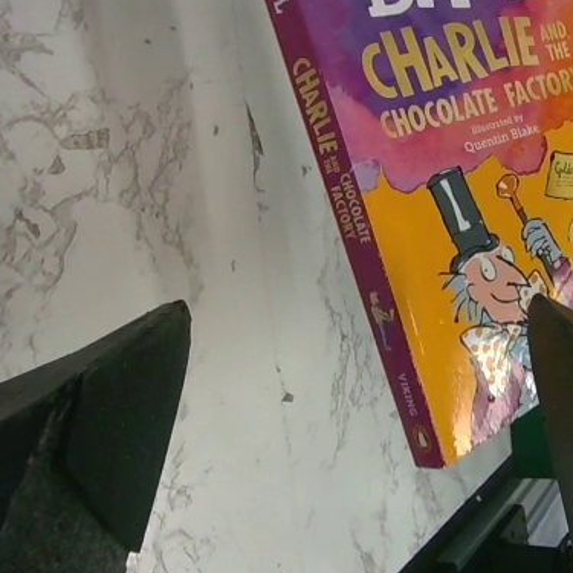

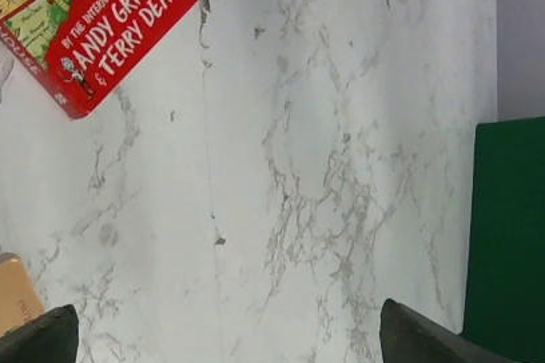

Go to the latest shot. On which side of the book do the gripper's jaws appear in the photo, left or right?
Right.

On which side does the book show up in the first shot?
Right.

